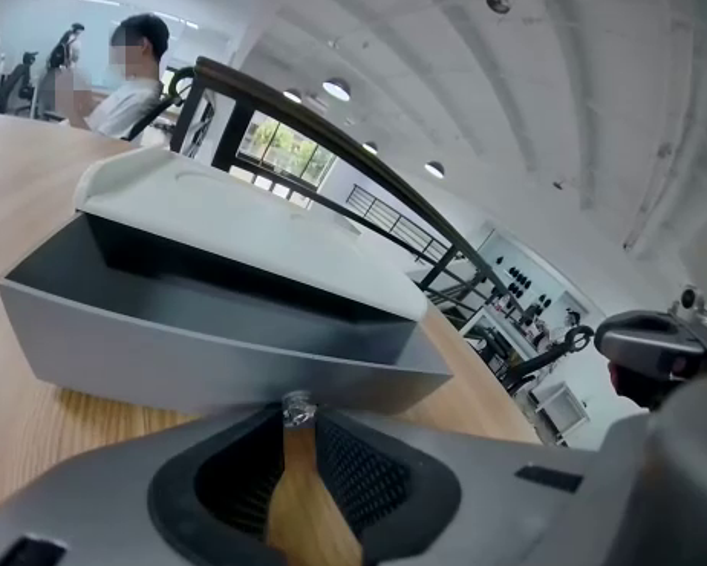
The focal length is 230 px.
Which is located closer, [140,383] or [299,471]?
[140,383]

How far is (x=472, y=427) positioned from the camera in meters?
0.263

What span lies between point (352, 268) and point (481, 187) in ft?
23.186

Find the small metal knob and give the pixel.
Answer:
(297, 407)

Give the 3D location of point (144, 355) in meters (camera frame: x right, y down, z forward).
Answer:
(-0.089, 0.032, 0.071)

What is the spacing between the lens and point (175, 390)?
8.5cm

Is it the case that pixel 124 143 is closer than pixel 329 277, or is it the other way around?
pixel 329 277

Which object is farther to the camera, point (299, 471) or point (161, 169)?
point (161, 169)

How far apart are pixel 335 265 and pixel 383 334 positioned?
0.089 m

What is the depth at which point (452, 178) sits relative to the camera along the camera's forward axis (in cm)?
617.8

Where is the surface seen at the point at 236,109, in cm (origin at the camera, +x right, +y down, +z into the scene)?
(-31.2, -51.7, 52.9)

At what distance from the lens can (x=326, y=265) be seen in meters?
0.167

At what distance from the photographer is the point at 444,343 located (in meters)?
0.442

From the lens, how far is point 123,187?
0.083 meters

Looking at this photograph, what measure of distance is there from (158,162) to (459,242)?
158.3 centimetres

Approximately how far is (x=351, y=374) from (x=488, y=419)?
12.60 inches

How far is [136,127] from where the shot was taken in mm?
535

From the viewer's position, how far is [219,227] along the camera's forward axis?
0.120 m
